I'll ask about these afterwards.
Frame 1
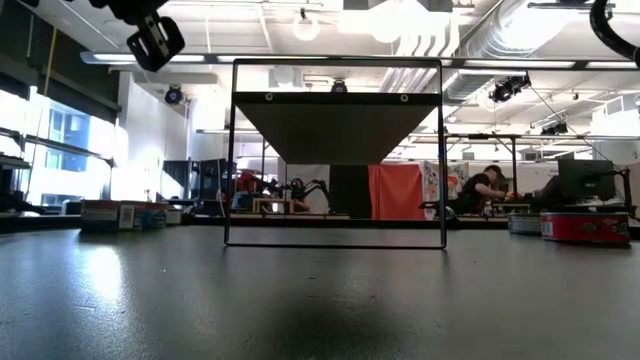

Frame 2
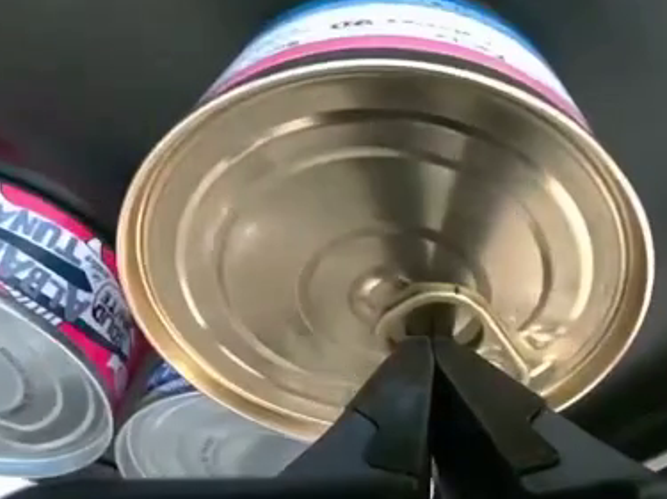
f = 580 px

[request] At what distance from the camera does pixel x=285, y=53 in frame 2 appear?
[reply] 9.3 cm
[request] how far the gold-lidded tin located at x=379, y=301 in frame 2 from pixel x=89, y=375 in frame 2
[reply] 8.0 cm
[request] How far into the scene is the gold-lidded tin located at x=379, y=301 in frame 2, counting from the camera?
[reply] 10.9 cm
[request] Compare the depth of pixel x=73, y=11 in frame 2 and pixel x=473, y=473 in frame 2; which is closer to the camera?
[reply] pixel x=473, y=473 in frame 2
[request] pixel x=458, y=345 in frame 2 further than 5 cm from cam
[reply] yep
